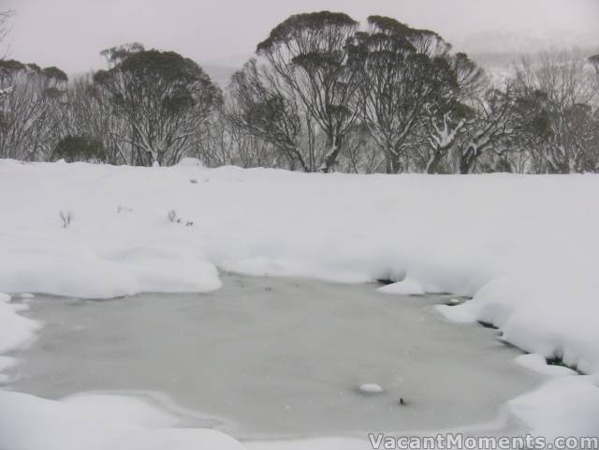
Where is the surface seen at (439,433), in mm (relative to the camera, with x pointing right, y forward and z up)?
(783, 2818, -1166)

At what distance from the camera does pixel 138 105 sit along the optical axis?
22.7 meters

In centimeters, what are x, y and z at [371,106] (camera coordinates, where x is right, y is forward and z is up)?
(294, 2066, 486)

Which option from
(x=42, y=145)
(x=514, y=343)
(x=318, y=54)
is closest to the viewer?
(x=514, y=343)

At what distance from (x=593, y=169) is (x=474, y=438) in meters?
27.0

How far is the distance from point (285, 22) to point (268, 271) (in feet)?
51.8

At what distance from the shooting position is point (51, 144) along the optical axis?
92.6ft

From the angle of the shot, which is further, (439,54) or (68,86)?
(68,86)

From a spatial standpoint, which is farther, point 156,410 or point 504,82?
point 504,82

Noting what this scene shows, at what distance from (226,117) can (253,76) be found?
126 inches

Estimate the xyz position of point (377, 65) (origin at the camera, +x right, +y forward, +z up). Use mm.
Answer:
(2983, 19219, 6090)

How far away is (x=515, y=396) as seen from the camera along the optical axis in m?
3.32

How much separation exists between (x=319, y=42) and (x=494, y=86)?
28.5 ft

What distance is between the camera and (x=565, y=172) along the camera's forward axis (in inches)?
967

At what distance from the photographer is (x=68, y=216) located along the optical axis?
7496 mm

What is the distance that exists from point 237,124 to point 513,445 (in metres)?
21.0

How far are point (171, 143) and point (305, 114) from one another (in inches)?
269

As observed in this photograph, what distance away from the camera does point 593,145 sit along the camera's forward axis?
78.6ft

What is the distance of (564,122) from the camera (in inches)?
930

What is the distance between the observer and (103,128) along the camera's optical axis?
26.2 meters

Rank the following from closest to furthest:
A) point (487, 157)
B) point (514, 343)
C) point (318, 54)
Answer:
point (514, 343), point (318, 54), point (487, 157)

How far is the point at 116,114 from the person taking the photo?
24.1 m
